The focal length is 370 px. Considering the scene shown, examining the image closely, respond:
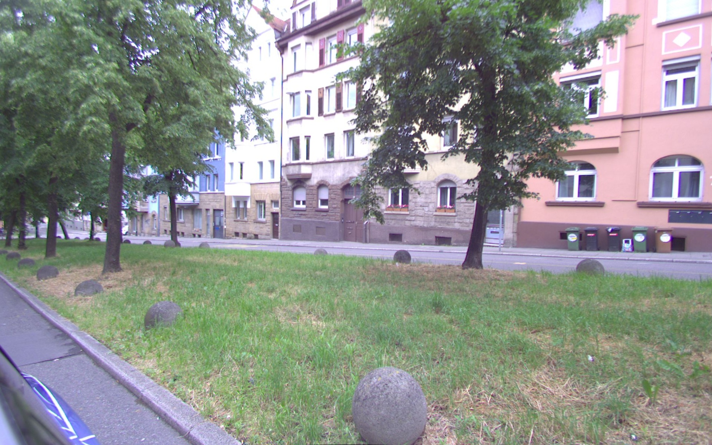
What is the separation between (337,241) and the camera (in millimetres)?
24759

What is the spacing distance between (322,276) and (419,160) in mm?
3036

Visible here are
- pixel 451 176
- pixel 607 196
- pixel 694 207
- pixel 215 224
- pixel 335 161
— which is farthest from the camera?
pixel 215 224

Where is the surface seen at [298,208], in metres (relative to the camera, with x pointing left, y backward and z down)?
(3.88, -27.68, -0.90)

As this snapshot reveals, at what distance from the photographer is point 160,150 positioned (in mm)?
9920

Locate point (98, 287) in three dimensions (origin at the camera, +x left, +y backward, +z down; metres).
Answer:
(5.07, -7.45, 1.30)

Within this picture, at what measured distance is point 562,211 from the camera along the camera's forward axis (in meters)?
15.8

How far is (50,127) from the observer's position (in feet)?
36.4

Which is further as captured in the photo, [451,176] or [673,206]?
[451,176]

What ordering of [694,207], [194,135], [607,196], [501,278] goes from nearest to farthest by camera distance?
[501,278]
[194,135]
[694,207]
[607,196]

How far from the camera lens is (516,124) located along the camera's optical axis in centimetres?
636

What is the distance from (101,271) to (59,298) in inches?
111

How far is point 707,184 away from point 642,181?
5.85ft

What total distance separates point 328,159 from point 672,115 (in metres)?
18.1

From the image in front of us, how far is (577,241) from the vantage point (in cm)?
1484

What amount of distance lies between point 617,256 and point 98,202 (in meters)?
26.5

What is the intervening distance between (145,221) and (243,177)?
2453 cm

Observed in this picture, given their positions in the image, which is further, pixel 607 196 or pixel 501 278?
pixel 607 196

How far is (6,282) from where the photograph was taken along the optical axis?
10.1 meters

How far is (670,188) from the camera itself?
1378cm

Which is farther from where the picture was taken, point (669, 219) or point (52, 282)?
point (669, 219)

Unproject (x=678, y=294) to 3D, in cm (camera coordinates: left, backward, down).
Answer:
(-459, -517, 100)

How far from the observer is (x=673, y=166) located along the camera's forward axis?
44.4 feet
